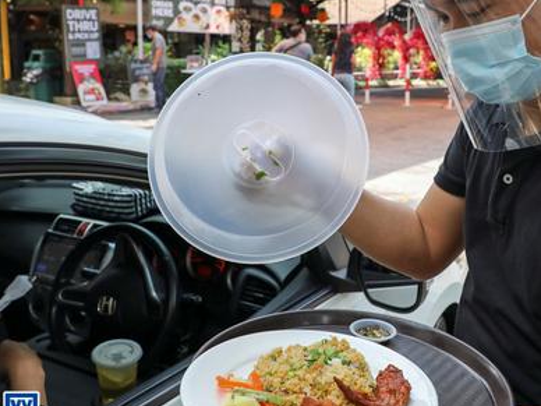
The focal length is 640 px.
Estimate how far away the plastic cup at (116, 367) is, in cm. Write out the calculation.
Edge pixels: (107, 340), (107, 403)
Real span ~ 19.3 cm
Span in pixels = 403 - 340 = 63 px
Distance from the camera = focal length * real span / span in pixels = 640 * 19.3 / 63 = 196.1 cm
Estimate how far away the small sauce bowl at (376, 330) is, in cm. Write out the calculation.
Edge pixels: (350, 324), (396, 335)
Real span ~ 10.6 cm
Span in pixels = sqrt((396 - 350)**2 + (335 - 324)**2) = 47 px
Distance from the camera = focal length * real span / span in pixels = 640 * 10.6 / 47 = 144.3 cm
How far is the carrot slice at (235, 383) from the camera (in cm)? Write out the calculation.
Edge pixels: (215, 382), (261, 386)
Real span ~ 8.5 cm
Span in pixels = sqrt((261 - 215)**2 + (386 - 382)**2) = 46 px
Distance from the camera = focal length * real span / span in pixels = 640 * 8.5 / 46 = 118.3 cm
